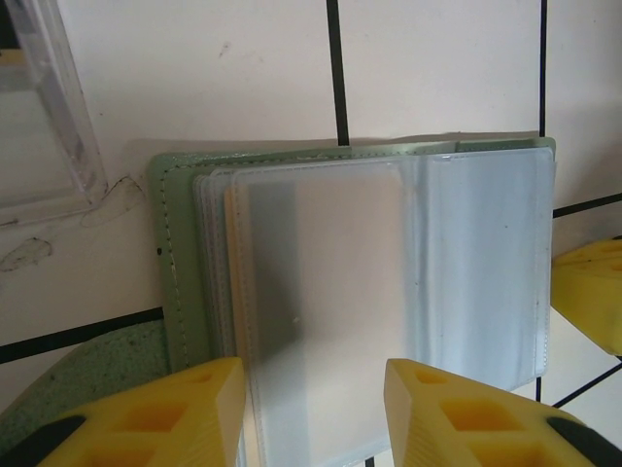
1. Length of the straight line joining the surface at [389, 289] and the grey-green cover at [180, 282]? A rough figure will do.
about 6 cm
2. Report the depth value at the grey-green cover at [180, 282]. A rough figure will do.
about 10 cm
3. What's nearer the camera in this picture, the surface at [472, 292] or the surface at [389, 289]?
the surface at [389, 289]
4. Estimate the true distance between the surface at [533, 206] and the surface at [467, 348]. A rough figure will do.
about 6 cm
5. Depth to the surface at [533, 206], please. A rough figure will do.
about 15 cm
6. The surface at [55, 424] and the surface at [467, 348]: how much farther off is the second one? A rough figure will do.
about 8 cm
